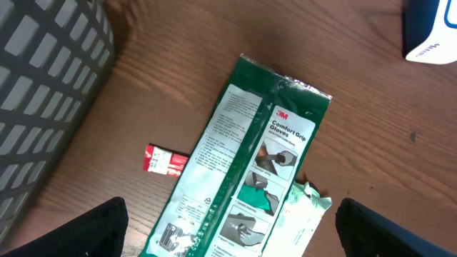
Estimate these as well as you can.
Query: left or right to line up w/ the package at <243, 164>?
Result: Right!
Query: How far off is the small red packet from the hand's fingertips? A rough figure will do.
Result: Around 9 inches to the small red packet.
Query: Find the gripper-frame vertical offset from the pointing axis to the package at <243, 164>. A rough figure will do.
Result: Move the gripper 4 inches down.
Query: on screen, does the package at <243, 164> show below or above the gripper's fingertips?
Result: In the camera image, the package at <243, 164> is above the gripper's fingertips.
